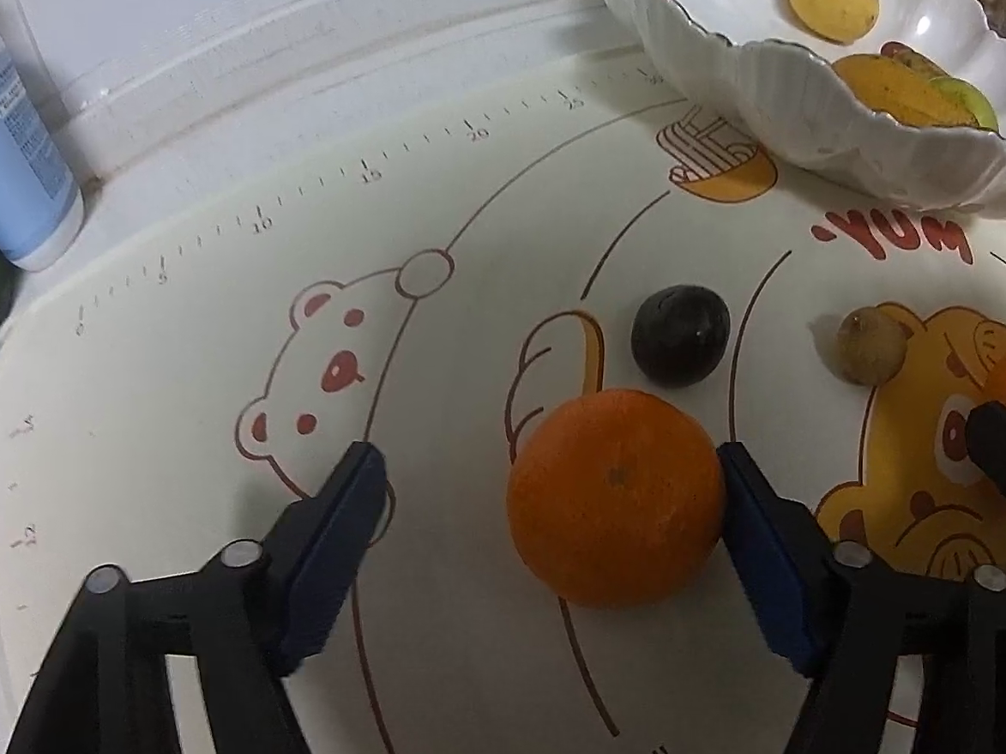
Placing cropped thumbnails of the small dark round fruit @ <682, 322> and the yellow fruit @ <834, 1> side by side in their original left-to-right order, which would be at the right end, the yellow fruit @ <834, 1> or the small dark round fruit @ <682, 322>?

the yellow fruit

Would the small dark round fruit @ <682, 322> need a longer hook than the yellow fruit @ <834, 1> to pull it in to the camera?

no

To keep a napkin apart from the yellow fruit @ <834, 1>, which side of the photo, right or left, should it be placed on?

left

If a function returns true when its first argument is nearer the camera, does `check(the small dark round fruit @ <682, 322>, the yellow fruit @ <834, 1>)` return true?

yes

